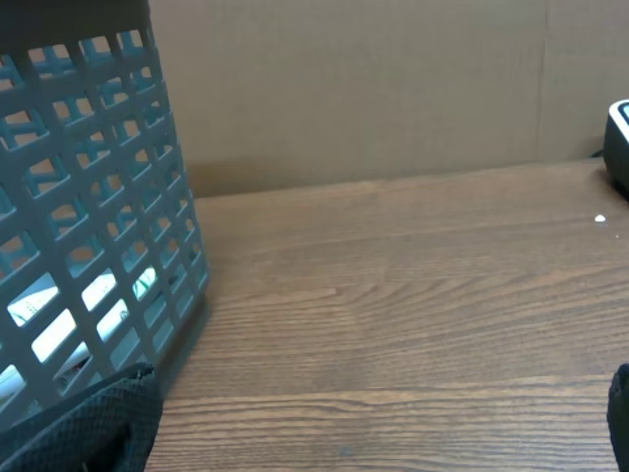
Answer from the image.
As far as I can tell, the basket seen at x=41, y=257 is 8 inches from the camera.
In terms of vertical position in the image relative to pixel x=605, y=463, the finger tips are further up.
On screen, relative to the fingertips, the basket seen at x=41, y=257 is higher.
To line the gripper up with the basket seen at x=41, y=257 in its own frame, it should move 6 inches to the left and 1 inch down.
